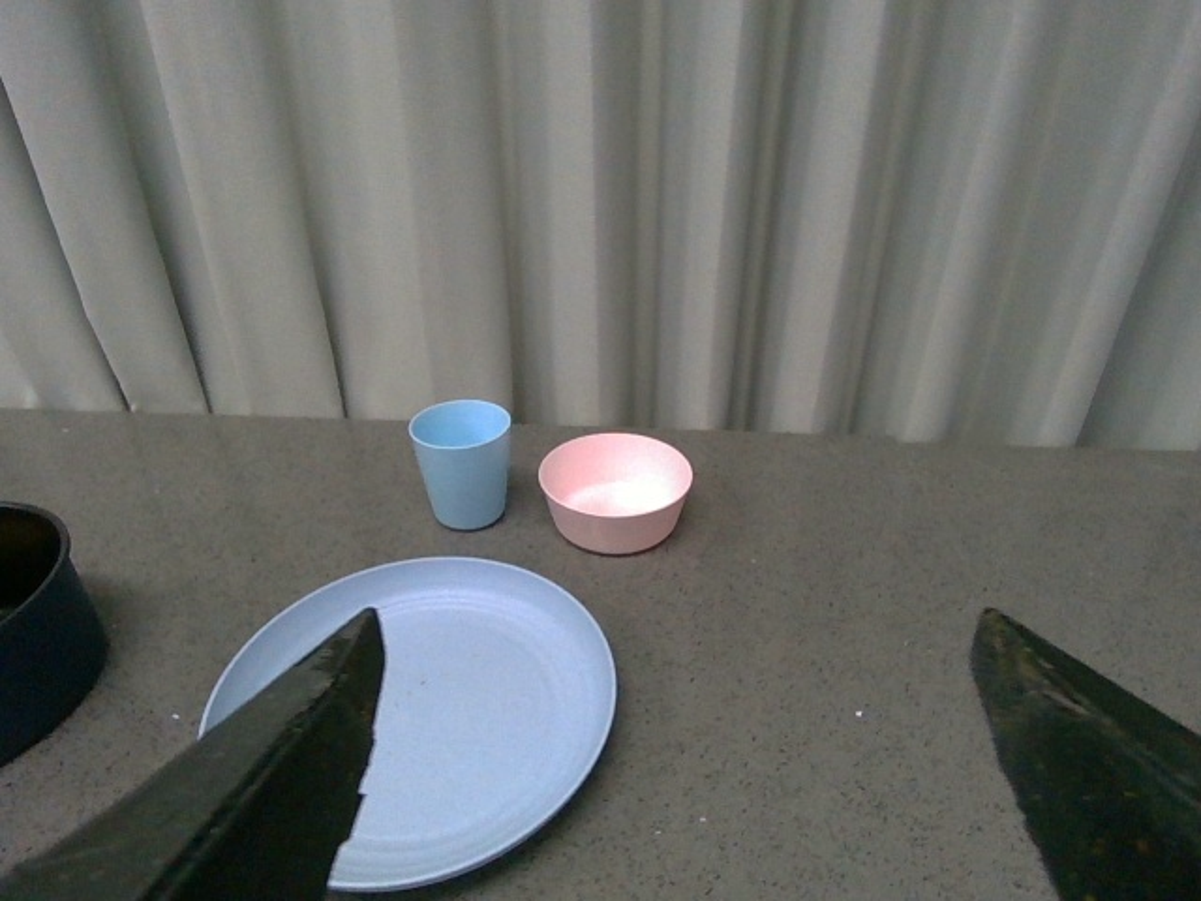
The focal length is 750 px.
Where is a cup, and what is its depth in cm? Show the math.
Pixel: (456, 487)
Endpoints: (459, 400), (459, 528)
Apparent span = 528 - 400 = 128 px
Actual span ≈ 10.4 cm
Distance from the camera = focal length · actual span / apparent span = 750 · 10.4 / 128 = 60.9 cm
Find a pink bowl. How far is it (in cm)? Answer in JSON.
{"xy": [614, 487], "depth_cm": 63.6}
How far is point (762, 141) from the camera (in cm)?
62.5
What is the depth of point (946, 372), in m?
0.69
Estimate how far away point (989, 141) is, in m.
0.59
